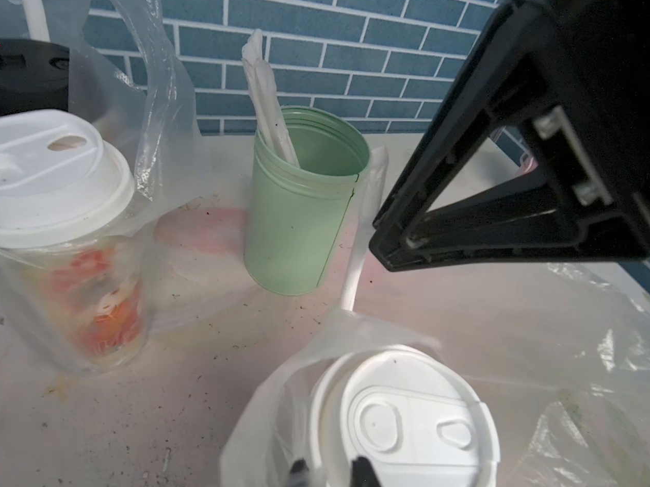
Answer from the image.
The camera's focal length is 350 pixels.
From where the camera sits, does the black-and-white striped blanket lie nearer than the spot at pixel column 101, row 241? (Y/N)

No black-and-white striped blanket in view, so I can't say.

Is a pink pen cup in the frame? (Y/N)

N.

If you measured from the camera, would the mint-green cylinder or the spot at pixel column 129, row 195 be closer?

The spot at pixel column 129, row 195.

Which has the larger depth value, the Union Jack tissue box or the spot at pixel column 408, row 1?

I can't see the Union Jack tissue box here.

